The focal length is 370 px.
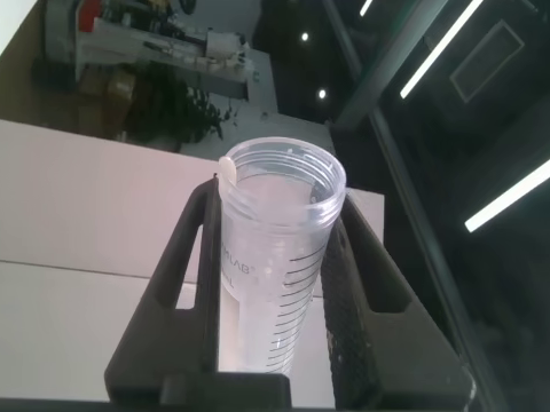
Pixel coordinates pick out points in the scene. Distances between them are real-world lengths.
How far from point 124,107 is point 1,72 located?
1.000 meters

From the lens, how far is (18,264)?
93.4 centimetres

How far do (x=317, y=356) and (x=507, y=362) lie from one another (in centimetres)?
308.7

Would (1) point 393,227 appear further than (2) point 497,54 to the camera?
Yes

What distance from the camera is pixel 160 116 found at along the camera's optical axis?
355.7cm

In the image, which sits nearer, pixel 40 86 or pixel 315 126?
pixel 40 86

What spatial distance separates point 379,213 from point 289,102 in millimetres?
3773

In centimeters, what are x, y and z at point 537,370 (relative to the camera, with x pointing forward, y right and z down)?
(322.0, 212.8, 134.1)

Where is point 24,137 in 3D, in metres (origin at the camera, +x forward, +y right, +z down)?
(1.029, -0.743, -0.203)

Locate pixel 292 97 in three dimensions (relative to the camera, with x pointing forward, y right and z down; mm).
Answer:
(5013, 223, -1440)

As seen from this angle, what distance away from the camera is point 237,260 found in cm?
11.0

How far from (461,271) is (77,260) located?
3.760m

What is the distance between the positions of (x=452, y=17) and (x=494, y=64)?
0.686 metres

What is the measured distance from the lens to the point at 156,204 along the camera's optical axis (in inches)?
43.79

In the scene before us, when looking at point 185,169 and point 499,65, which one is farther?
point 499,65

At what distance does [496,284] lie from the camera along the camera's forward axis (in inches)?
138.93

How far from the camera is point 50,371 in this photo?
830 mm

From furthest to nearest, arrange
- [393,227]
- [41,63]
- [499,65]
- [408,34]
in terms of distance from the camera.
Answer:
[393,227] → [408,34] → [499,65] → [41,63]

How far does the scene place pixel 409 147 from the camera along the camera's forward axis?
4.454 meters

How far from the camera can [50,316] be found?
0.896 metres

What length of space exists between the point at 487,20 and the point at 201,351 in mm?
4391

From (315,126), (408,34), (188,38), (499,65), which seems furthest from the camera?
(315,126)

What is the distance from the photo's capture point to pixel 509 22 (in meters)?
3.420
